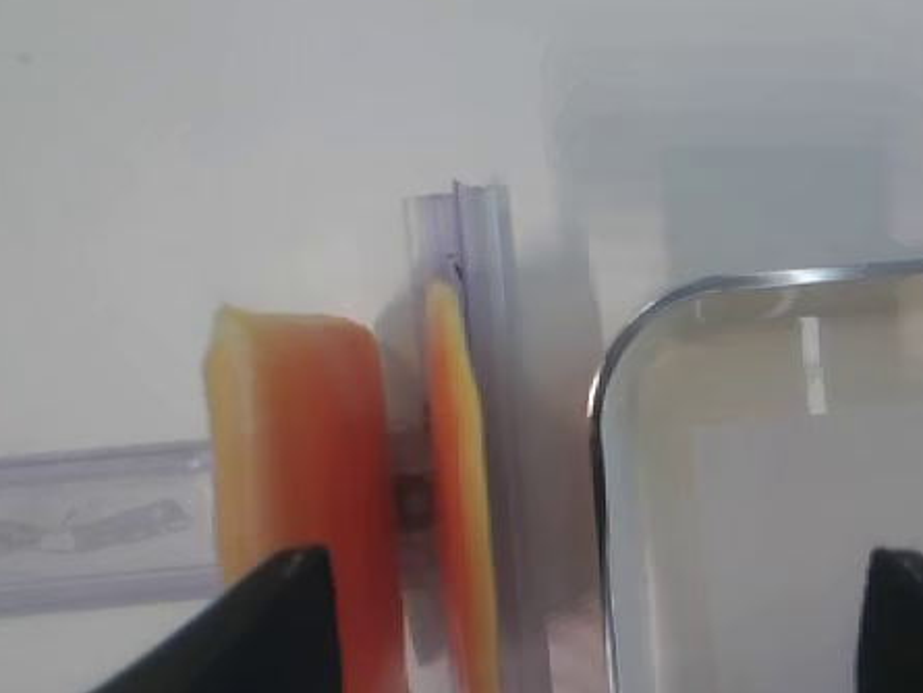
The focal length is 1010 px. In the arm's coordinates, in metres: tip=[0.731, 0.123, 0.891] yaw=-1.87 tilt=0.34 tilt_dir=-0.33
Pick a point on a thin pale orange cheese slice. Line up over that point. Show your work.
Thin pale orange cheese slice: pixel (295, 401)
Where the gripper would land: (585, 464)
Error right in the image ≈ -0.043 m
Error up in the image ≈ 0.020 m
Image right, in the arm's axes = (cos(yaw), sin(yaw)) = (cos(-1.87), sin(-1.87)) = (-0.295, -0.956)
Image up, in the arm's axes = (-sin(yaw), cos(yaw)) = (0.956, -0.295)
Move = error right * image right + error up * image up = -0.043 * (-0.295, -0.956) + 0.020 * (0.956, -0.295) = (0.032, 0.035) m
Target = tip + move = (0.731, 0.123) + (0.032, 0.035) = (0.763, 0.158) m
Distance to move = sqrt(0.032^2 + 0.035^2) = 0.047 m
Lined up before moving (within 0.02 m)? 0.047 >= 0.02, so no
